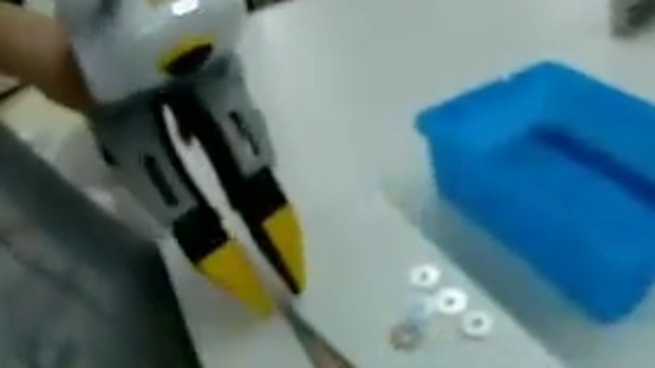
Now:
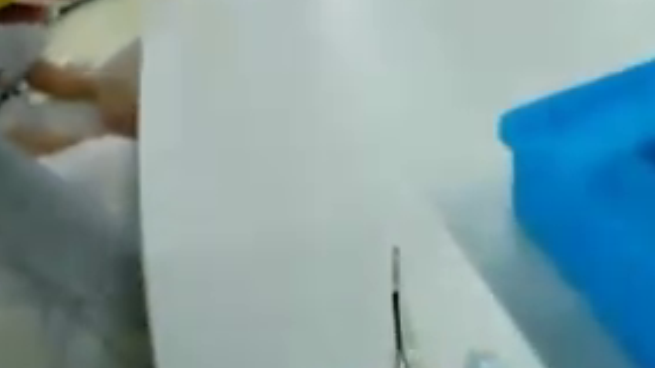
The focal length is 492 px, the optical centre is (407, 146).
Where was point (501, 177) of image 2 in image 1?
[422, 158]
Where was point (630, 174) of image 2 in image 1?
[524, 152]
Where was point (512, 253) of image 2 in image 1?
[438, 213]
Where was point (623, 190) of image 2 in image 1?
[518, 164]
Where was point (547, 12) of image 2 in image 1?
[460, 47]
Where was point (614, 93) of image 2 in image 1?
[500, 93]
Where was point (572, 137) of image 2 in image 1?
[472, 128]
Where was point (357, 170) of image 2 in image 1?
[319, 175]
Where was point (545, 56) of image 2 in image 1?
[457, 81]
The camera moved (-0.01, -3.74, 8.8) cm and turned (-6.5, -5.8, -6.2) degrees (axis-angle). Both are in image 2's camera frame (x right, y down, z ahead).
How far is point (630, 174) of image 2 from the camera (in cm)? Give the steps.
Same point in image 1: (524, 152)
Lens distortion: too large to triangulate
Estimated depth ≈ 23.7 cm
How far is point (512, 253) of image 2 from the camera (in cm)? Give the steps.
Same point in image 1: (438, 213)
Lens distortion: small
With the camera's turn undone = (438, 213) rotated by (6.5, 5.8, 6.2) degrees = (483, 163)
Shift in y = 163 - 253 = -90 px
Pixels from centre = 163 - 146 = 17 px
Depth = (focal length × move down - pixels from centre × move ahead) / shift = (492 × (-3.74) - 17 × 8.8) / (-90) = (-1840.08 - 149.6) / (-90) = -1989.68 / (-90) = 22.1 cm
